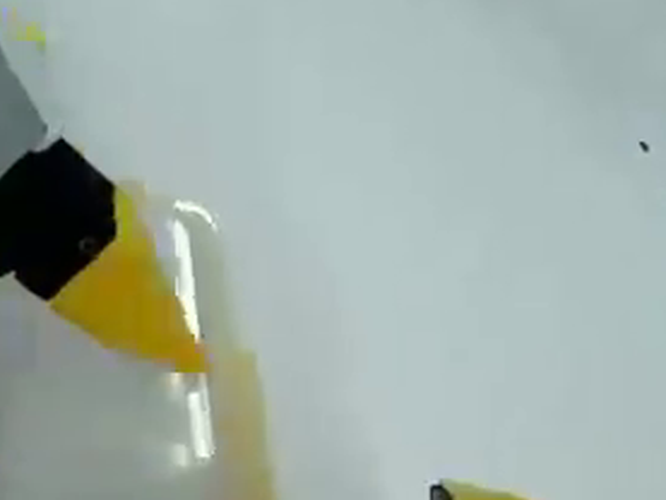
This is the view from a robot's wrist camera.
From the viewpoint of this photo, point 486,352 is 234 mm away.
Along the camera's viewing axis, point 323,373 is 214 mm out.
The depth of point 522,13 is 376 mm.
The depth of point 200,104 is 266 mm.
